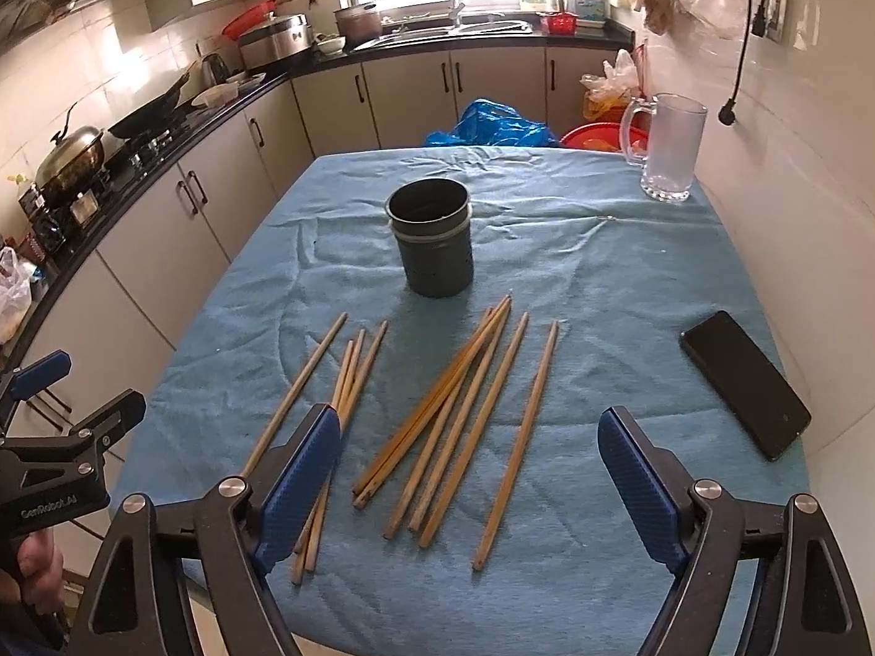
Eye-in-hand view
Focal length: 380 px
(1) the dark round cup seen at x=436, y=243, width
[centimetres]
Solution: approx. 7.1 centimetres
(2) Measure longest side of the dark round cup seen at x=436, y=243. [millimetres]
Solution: approx. 128 millimetres
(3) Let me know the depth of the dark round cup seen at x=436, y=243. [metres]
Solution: approx. 0.349 metres
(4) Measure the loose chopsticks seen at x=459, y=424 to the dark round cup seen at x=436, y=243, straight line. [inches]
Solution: approx. 6.4 inches
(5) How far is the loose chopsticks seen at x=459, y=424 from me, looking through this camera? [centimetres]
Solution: approx. 30.3 centimetres
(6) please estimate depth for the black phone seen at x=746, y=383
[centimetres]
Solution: approx. 29.1 centimetres
